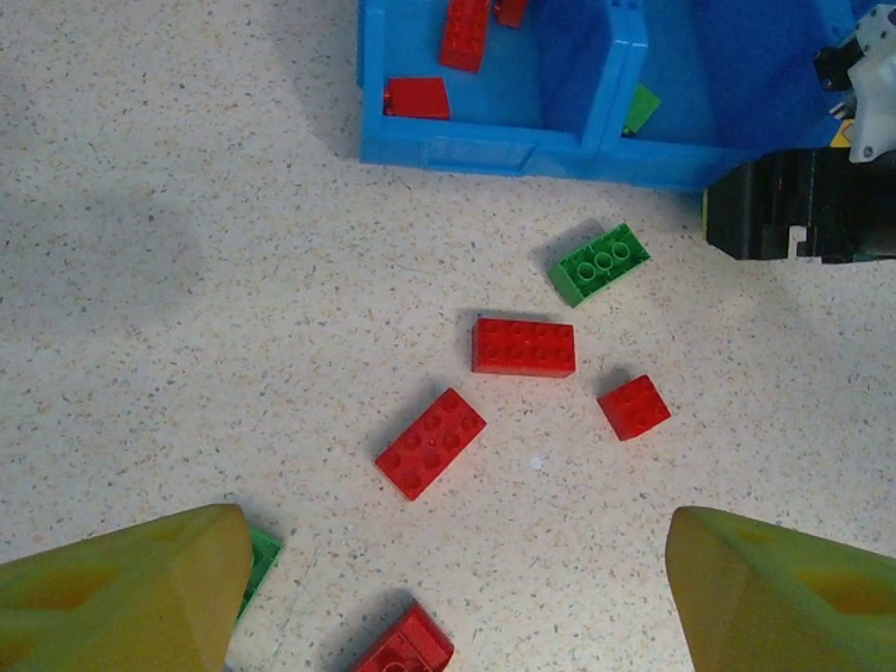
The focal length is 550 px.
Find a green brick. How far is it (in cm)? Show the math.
Position in the image: (608, 258)
Endpoints: (557, 290), (636, 239)
Size in the image = sqrt((636 - 557)^2 + (290 - 239)^2) = 94 px
Actual size: about 6.8 cm
Depth = focal length * actual size / size in the image = 550 * 6.8 / 94 = 39.8 cm
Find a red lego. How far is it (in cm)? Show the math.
Position in the image: (508, 346)
Endpoints: (473, 344), (574, 350)
Size in the image = sqrt((574 - 473)^2 + (350 - 344)^2) = 101 px
Actual size: about 6.5 cm
Depth = focal length * actual size / size in the image = 550 * 6.5 / 101 = 35.4 cm
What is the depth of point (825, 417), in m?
0.388
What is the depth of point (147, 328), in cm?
32.7
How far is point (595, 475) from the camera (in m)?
0.346
